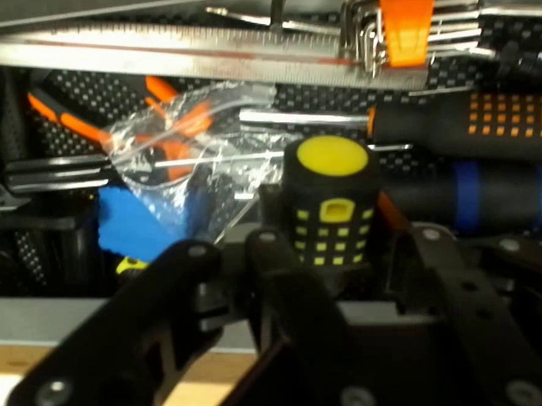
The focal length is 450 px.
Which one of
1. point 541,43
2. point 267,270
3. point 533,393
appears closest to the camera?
point 533,393

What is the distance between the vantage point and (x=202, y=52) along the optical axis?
0.918 ft

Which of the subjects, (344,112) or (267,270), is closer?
(267,270)

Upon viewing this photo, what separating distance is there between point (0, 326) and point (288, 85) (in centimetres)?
23.1

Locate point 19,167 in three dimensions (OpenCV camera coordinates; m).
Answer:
(-0.170, -0.024, 0.299)

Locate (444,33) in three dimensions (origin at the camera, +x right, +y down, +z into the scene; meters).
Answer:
(0.099, -0.098, 0.263)

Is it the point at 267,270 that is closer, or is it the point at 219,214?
the point at 267,270

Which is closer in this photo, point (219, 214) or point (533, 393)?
point (533, 393)

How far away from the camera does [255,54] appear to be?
0.28 meters

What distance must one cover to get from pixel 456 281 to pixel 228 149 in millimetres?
221

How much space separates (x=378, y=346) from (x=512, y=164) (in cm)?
25.3

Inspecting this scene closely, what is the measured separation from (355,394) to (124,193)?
10.35 inches

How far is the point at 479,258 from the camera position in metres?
0.12

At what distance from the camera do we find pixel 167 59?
282 mm

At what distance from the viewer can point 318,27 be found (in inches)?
10.80

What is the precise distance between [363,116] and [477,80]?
72 millimetres

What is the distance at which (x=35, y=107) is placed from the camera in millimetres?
301

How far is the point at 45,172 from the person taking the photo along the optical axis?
11.80 inches

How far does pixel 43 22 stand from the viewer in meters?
0.27

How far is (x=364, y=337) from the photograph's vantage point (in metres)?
0.09

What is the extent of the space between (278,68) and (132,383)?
0.24 m

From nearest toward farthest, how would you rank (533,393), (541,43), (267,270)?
(533,393) < (267,270) < (541,43)

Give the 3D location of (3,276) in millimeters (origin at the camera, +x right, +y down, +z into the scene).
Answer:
(-206, 57, 341)
